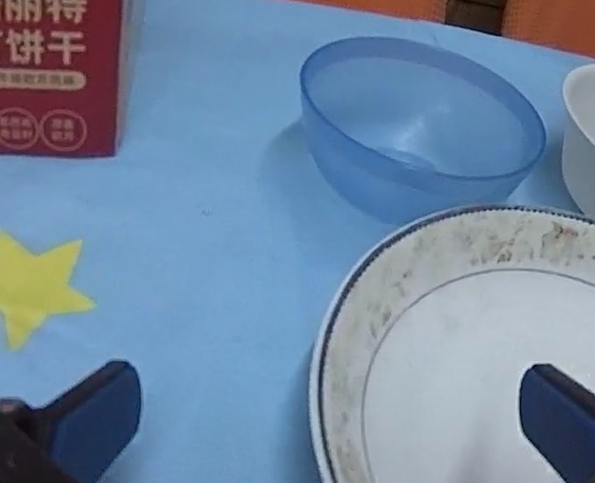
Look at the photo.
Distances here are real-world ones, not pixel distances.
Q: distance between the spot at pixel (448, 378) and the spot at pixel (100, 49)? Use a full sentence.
The spot at pixel (448, 378) and the spot at pixel (100, 49) sit about 6.5 in from each other.
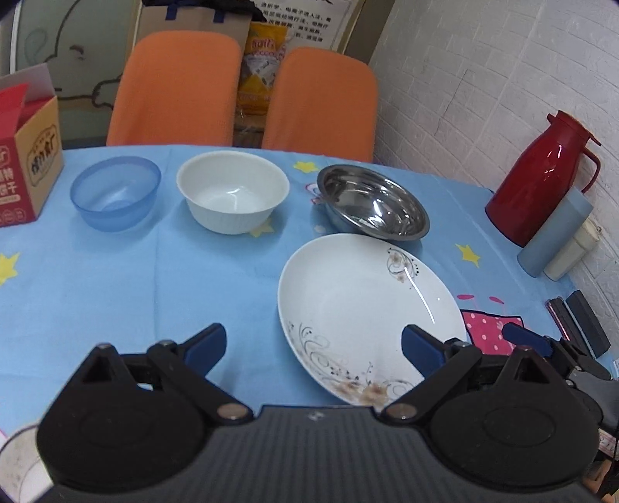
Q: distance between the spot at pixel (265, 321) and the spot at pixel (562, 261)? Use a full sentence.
The spot at pixel (265, 321) and the spot at pixel (562, 261) sit about 22.0 in from each other.
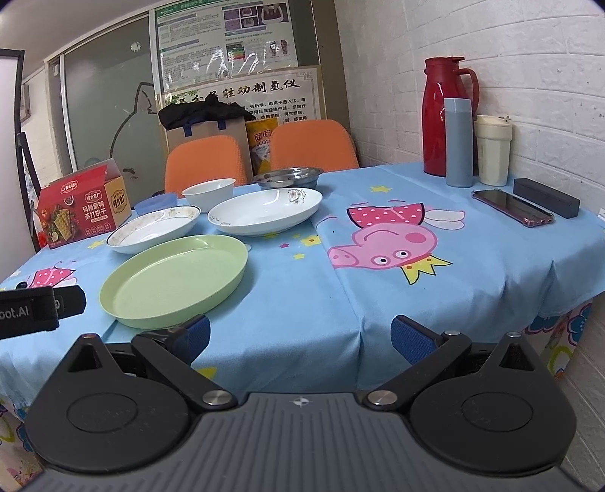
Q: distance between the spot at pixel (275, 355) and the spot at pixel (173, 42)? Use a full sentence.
The spot at pixel (275, 355) and the spot at pixel (173, 42) sit about 68.8 in from each other.
